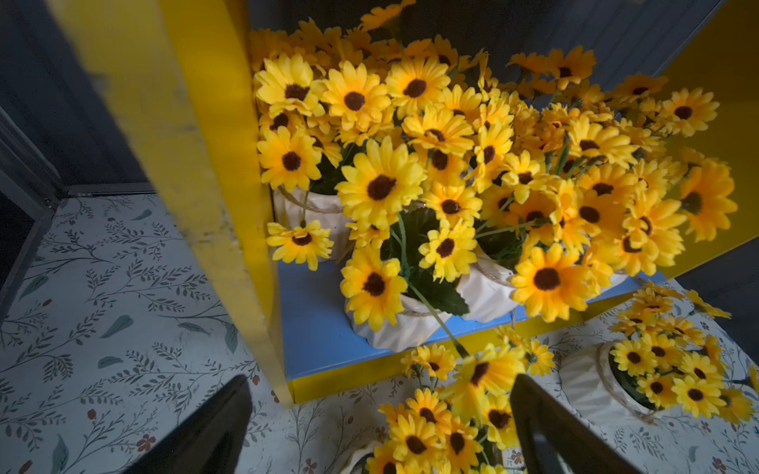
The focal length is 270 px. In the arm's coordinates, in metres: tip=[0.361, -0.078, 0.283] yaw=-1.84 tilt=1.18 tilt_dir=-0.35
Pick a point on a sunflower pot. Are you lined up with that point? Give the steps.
Sunflower pot: at (597, 395)
Where the gripper would land if lowered vertically: (332, 448)
Offset right in the picture ~ 0.333 m
Offset up in the picture ~ 0.050 m
Picture right, in the arm's axes = (cos(yaw), sin(yaw)) = (cos(-1.84), sin(-1.84)) = (-0.266, -0.964)
Picture up, in the arm's axes = (-sin(yaw), cos(yaw)) = (0.964, -0.266)
Move = offset right * picture right + offset up * picture up = 0.333 * (-0.266, -0.964) + 0.050 * (0.964, -0.266) = (-0.040, -0.334) m
Goal = tip + move = (0.361, -0.078) + (-0.040, -0.334) = (0.321, -0.412) m
Length of the move = sqrt((-0.040)**2 + (-0.334)**2) = 0.336 m
Lined up (within 0.02 m)? 0.336 >= 0.02, so no
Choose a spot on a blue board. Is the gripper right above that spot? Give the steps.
Blue board: at (322, 344)
Where the gripper would land if lowered vertically: (332, 448)
Offset right in the picture ~ -0.022 m
Offset up in the picture ~ 0.055 m
Picture right, in the arm's axes = (cos(yaw), sin(yaw)) = (cos(-1.84), sin(-1.84)) = (-0.266, -0.964)
Picture up, in the arm's axes = (-sin(yaw), cos(yaw)) = (0.964, -0.266)
Move = offset right * picture right + offset up * picture up = -0.022 * (-0.266, -0.964) + 0.055 * (0.964, -0.266) = (0.059, 0.007) m
Goal = tip + move = (0.361, -0.078) + (0.059, 0.007) = (0.420, -0.071) m
Length of the move = sqrt(0.059**2 + 0.007**2) = 0.059 m
Lined up (within 0.02 m)? 0.059 >= 0.02, so no
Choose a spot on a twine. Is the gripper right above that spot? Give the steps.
Twine: at (646, 417)
Where the gripper would land if lowered vertically: (332, 448)
Offset right in the picture ~ 0.364 m
Offset up in the picture ~ 0.026 m
Picture right, in the arm's axes = (cos(yaw), sin(yaw)) = (cos(-1.84), sin(-1.84)) = (-0.266, -0.964)
Picture up, in the arm's axes = (-sin(yaw), cos(yaw)) = (0.964, -0.266)
Move = offset right * picture right + offset up * picture up = 0.364 * (-0.266, -0.964) + 0.026 * (0.964, -0.266) = (-0.072, -0.358) m
Goal = tip + move = (0.361, -0.078) + (-0.072, -0.358) = (0.289, -0.436) m
Length of the move = sqrt((-0.072)**2 + (-0.358)**2) = 0.365 m
Lined up (within 0.02 m)? 0.365 >= 0.02, so no
